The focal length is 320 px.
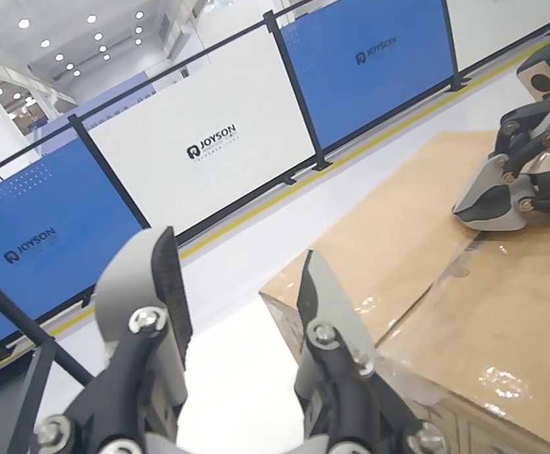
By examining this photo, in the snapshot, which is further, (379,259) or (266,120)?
(266,120)

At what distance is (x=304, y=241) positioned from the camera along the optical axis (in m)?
1.850

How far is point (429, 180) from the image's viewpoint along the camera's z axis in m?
0.331

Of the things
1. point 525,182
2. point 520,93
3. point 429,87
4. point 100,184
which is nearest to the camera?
point 525,182

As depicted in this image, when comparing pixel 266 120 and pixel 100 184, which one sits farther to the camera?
pixel 266 120

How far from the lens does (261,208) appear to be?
2477mm

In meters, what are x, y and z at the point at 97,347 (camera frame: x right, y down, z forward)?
(-1.016, 0.693, 1.635)

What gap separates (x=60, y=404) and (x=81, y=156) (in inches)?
58.04

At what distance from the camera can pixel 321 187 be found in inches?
93.72

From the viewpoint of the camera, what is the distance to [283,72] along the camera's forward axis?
7.785 feet

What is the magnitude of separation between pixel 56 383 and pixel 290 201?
6.256 ft

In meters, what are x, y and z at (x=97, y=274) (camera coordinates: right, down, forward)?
(-1.304, 0.344, 2.144)

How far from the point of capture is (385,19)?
256.4 cm

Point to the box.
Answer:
(462, 303)

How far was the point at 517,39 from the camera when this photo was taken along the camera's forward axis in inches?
122.21

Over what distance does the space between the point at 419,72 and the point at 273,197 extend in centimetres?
160.2

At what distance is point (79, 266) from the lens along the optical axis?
2071 mm

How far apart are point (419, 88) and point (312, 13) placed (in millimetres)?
1132
